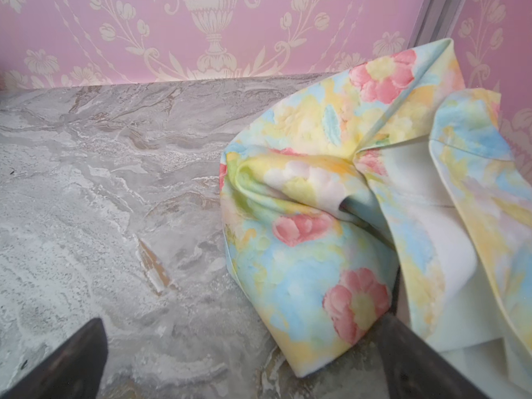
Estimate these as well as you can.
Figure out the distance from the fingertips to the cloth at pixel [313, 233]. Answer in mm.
87 mm
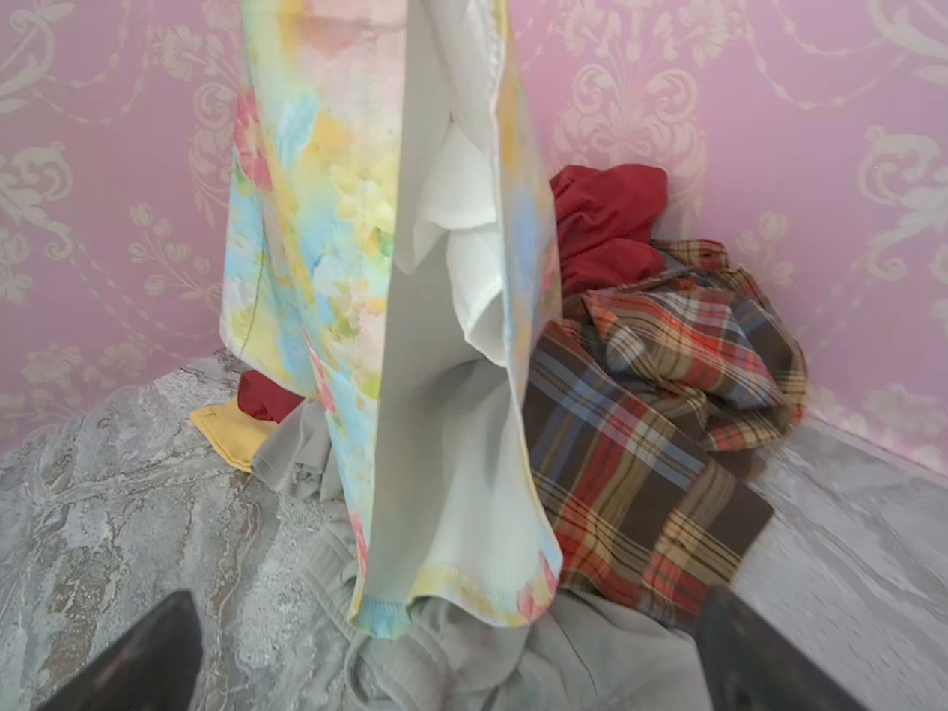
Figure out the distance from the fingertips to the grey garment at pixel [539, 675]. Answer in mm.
233 mm
